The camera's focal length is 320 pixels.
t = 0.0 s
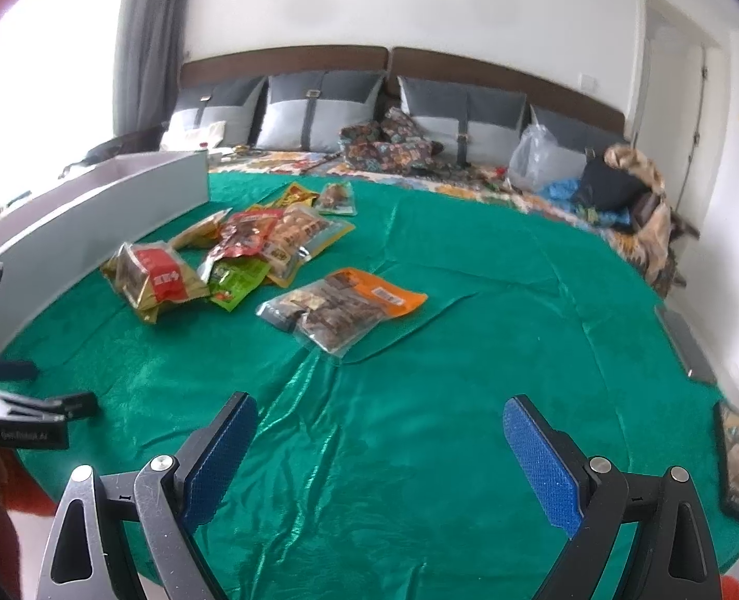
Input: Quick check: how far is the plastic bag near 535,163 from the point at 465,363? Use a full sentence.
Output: A straight line from the plastic bag near 535,163 to the point at 465,363 would be 122.8cm long.
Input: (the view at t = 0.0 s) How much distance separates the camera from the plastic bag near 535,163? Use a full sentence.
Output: By my estimate, the plastic bag near 535,163 is 111.7cm from the camera.
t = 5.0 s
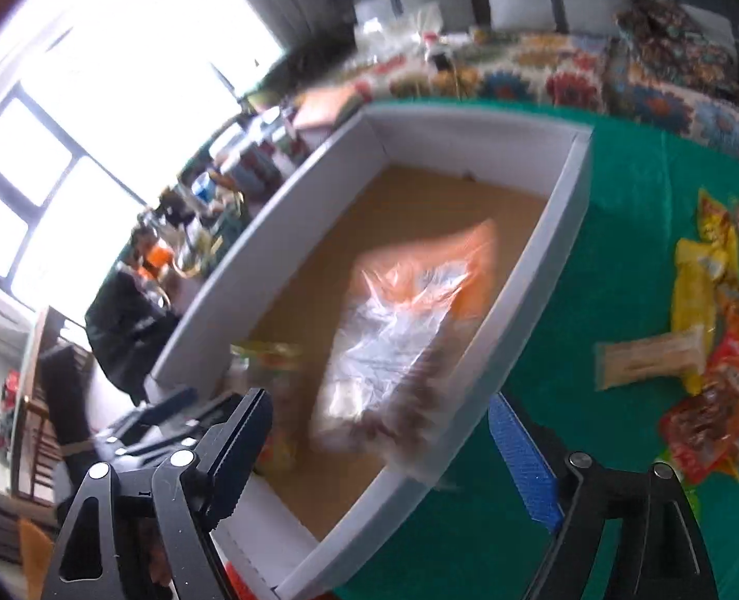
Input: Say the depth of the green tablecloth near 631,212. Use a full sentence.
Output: Along the camera's viewing axis, the green tablecloth near 631,212 is 24.9cm out.
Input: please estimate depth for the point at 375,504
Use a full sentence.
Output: The camera sees the point at 375,504 at a depth of 15.3cm.
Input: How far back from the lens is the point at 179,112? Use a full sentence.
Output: From where the picture was taken, the point at 179,112 is about 219.6cm away.
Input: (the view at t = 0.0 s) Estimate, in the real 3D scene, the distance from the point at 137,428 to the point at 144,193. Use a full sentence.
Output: distance from the point at 137,428 to the point at 144,193 is roughly 36.0cm
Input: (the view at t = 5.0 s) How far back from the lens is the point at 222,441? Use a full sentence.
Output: The camera is separated from the point at 222,441 by 7.9cm.
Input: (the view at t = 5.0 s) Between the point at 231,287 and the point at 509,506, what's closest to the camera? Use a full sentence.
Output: In the comparison between the point at 231,287 and the point at 509,506, the closer to the camera is the point at 509,506.
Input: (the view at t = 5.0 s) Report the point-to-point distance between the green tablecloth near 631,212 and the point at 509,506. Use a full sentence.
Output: The real-world distance between the green tablecloth near 631,212 and the point at 509,506 is approximately 31.3cm.
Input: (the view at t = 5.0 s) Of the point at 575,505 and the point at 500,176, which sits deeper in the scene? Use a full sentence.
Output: Measured from the camera, the farther of the point at 575,505 and the point at 500,176 is the point at 500,176.
